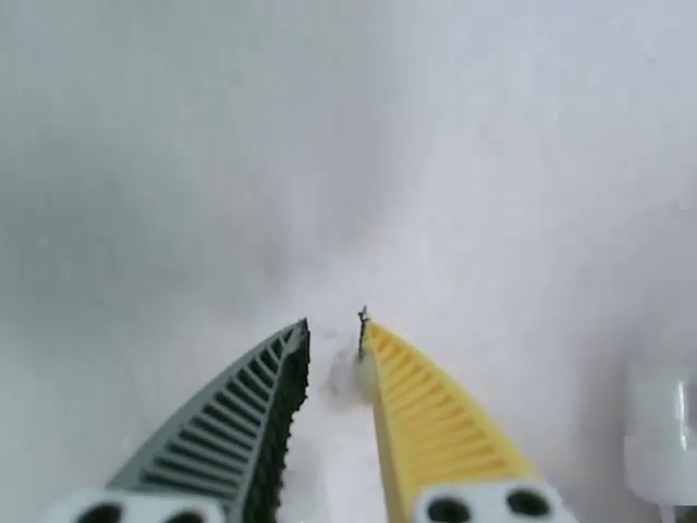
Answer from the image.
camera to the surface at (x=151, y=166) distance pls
About 13.4 centimetres
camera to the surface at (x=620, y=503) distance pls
About 17.0 centimetres
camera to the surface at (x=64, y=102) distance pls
About 12.9 centimetres
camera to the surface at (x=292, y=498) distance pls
About 16.5 centimetres
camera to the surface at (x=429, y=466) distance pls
About 8.3 centimetres
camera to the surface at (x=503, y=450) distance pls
About 8.4 centimetres
